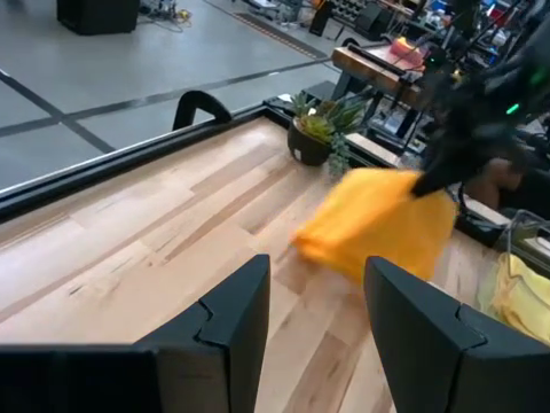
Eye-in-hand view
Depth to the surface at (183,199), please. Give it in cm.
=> Maybe 48.6 cm.
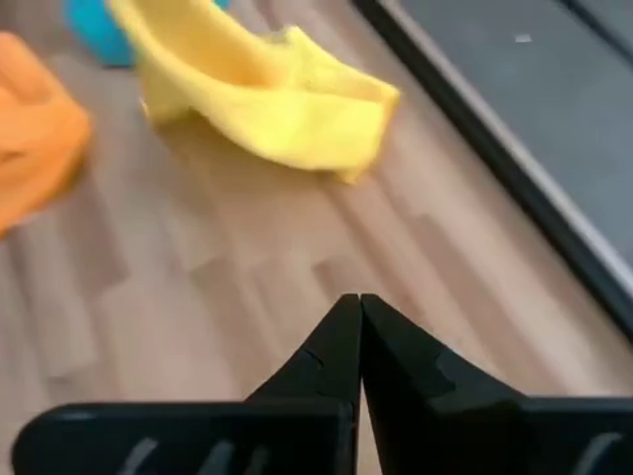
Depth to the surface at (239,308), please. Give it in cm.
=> Maybe 34.5 cm.
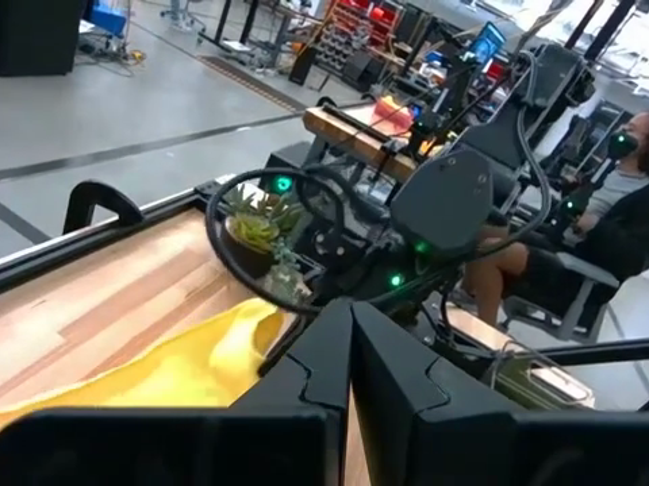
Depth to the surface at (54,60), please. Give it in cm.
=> Maybe 301.2 cm.
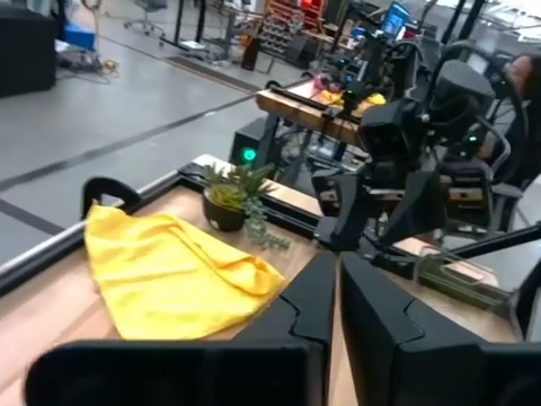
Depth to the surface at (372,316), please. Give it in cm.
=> Maybe 6.8 cm.
